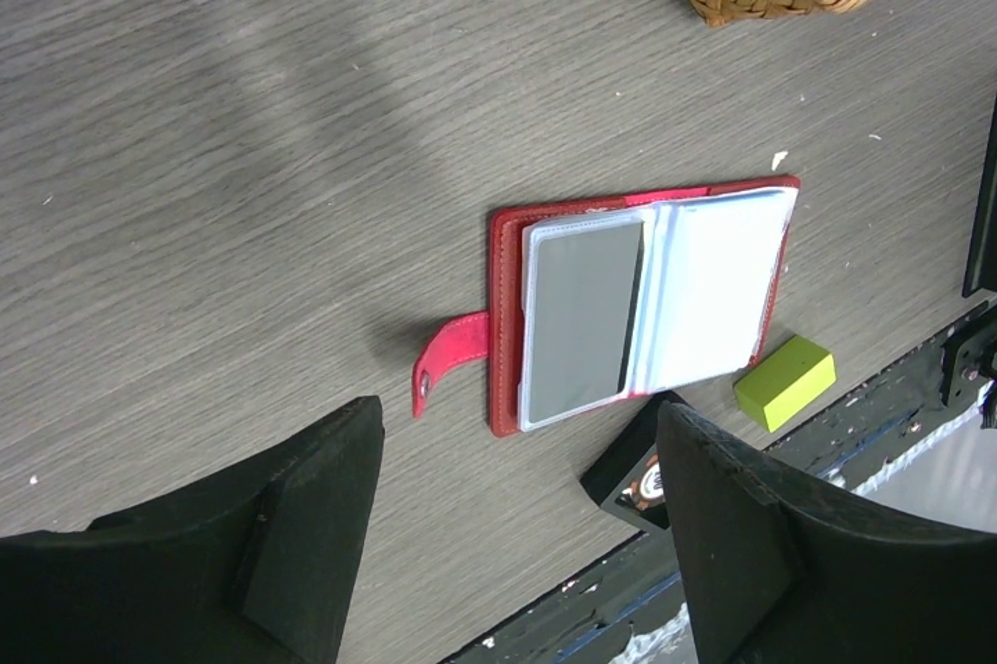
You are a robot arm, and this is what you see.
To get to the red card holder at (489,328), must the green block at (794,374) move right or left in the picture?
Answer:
Left
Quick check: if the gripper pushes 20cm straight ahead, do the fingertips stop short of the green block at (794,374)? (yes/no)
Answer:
No
